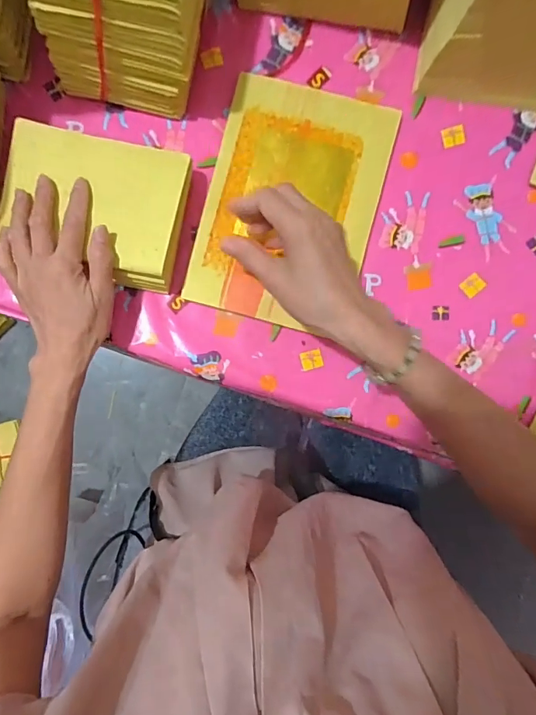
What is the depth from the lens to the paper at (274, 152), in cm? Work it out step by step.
Opposite edges: (321, 89), (258, 319)
Actual span across the view ≈ 23.1 cm
Apparent span = √((321 − 258)² + (319 − 89)²) = 238 px
Focal length ≈ 440 px
Distance from the camera = focal length × actual span ÷ apparent span = 440 × 23.1 ÷ 238 = 42.7 cm
